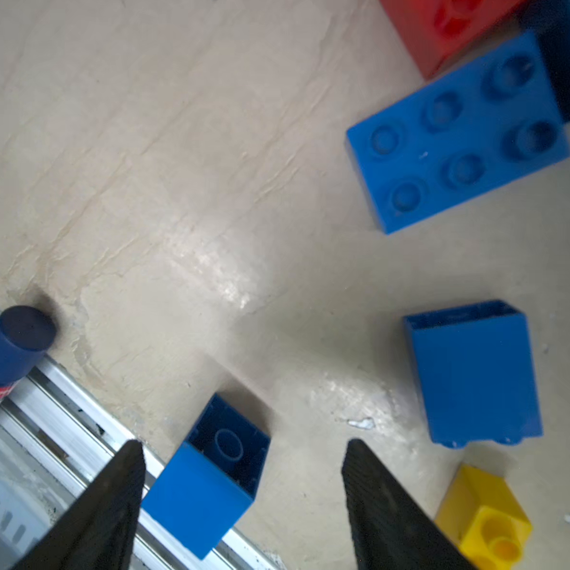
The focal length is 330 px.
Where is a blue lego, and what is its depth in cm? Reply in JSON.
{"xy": [200, 496], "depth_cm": 11.8}
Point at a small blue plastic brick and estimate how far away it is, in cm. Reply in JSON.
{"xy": [475, 132], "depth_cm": 8.7}
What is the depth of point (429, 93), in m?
0.088
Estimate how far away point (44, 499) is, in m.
0.184
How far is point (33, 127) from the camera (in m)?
0.144
